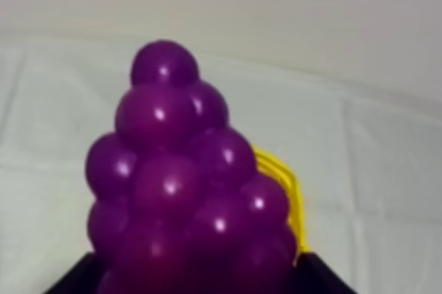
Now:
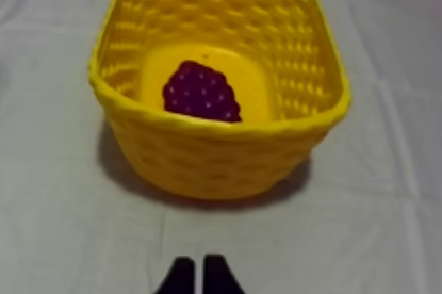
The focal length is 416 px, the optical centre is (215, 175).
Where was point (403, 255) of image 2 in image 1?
out of view
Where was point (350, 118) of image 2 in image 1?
hidden
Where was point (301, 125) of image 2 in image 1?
out of view
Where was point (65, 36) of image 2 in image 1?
[55, 174]
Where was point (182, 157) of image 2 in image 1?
out of view
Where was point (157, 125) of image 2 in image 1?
out of view
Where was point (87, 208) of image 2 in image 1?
out of view
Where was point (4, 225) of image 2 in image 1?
out of view
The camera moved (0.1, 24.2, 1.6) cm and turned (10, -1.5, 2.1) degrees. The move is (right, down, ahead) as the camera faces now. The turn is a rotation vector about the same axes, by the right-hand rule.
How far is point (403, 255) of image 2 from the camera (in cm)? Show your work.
In image 1: out of view, so can't triangulate
Depth ≈ 31.2 cm
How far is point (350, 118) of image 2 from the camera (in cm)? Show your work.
In image 1: hidden, so can't triangulate
Depth ≈ 40.1 cm
